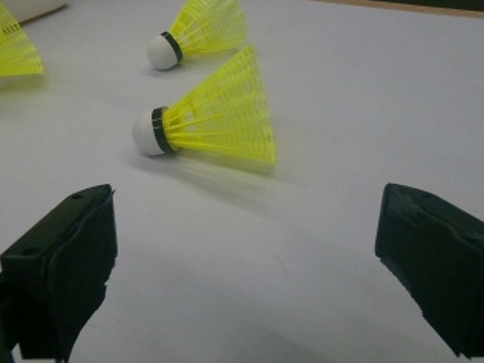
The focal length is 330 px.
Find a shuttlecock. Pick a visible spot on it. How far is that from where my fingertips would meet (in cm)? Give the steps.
Where the fingertips would meet: pixel (243, 198), depth ≈ 11.2 cm
Shuttlecock: pixel (207, 31), depth ≈ 27.8 cm
Ahead = object depth - fingertip depth = 27.8 - 11.2 = 16.6 cm
Right of the fingertips ≈ -1.7 cm
Down from the fingertips ≈ -13.0 cm
Distance = sqrt(ahead^2 + right^2 + down^2) = sqrt(16.6^2 + (-1.7)^2 + (-13.0)^2) = 21.2 cm
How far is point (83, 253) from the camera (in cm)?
7.3
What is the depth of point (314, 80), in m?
0.266
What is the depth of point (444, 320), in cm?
7.4
